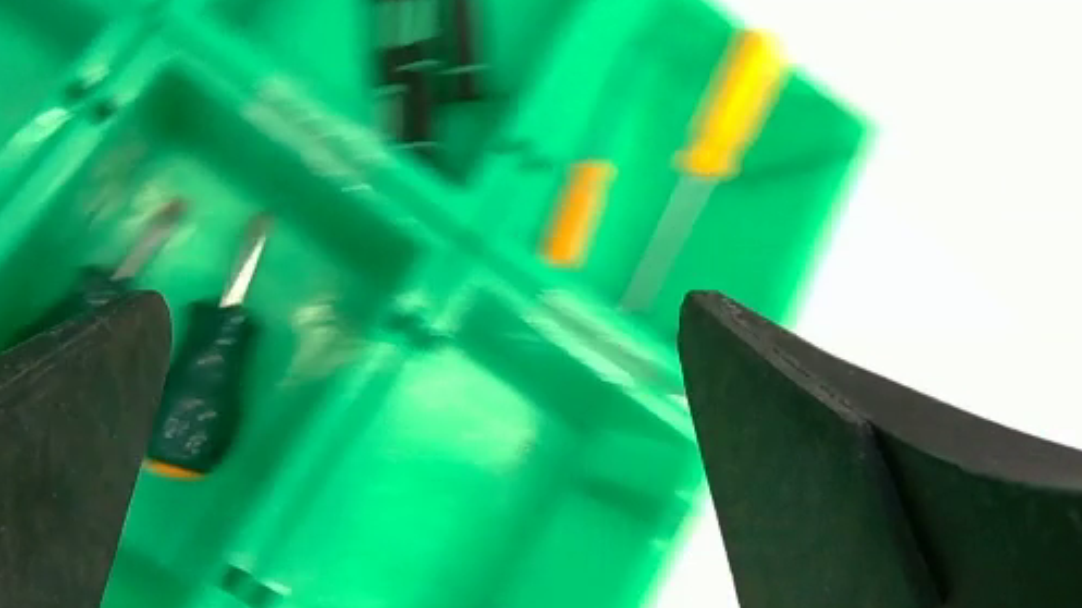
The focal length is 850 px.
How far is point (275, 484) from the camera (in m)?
0.251
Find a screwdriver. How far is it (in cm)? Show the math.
Position in the image: (199, 415)
Edges: (182, 478), (251, 223)
Size in the image = √((251 − 182)² + (478 − 223)²) = 264 px
True size ≈ 9.8 cm
Depth = focal length × true size ÷ size in the image = 850 × 9.8 ÷ 264 = 31.6 cm
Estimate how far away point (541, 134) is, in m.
0.294
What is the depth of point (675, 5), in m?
0.372
